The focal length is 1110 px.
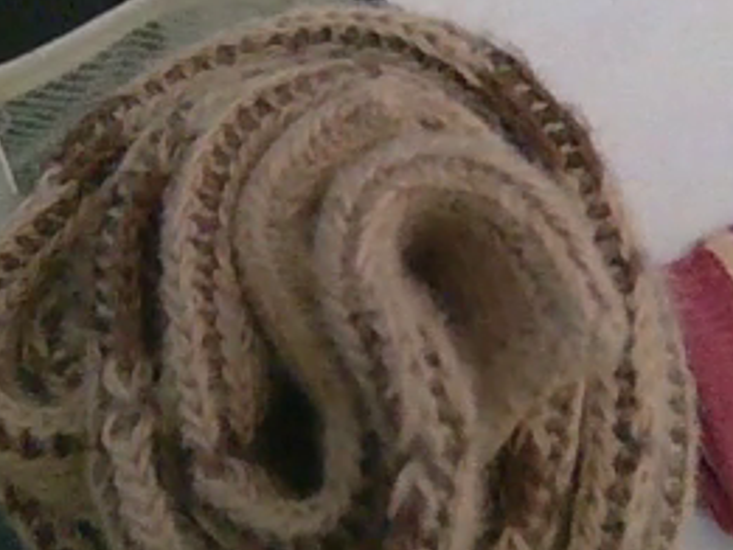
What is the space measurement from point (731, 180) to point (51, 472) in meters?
0.288

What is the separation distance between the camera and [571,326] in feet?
0.210

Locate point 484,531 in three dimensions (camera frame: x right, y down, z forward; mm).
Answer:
(7, 14, 62)

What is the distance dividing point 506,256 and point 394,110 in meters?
0.011

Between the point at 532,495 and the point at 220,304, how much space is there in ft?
0.068

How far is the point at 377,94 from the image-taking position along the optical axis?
2.63 inches

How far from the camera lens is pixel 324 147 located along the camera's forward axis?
65 millimetres

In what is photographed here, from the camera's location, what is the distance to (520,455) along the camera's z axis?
64 mm

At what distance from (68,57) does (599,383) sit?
148 millimetres

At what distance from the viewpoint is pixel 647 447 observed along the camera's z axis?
6.6 cm

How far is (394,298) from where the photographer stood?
61mm

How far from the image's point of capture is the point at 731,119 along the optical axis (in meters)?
0.328

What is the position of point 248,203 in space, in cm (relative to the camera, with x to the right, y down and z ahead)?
(-0.7, -0.4, 6.3)

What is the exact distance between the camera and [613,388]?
67 millimetres

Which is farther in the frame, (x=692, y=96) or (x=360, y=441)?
(x=692, y=96)

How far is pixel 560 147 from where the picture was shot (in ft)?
0.231

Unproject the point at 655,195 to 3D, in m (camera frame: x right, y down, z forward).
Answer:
(0.082, -0.023, 0.310)

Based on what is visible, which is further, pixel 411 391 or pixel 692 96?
pixel 692 96

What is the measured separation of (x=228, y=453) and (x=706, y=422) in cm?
23.5
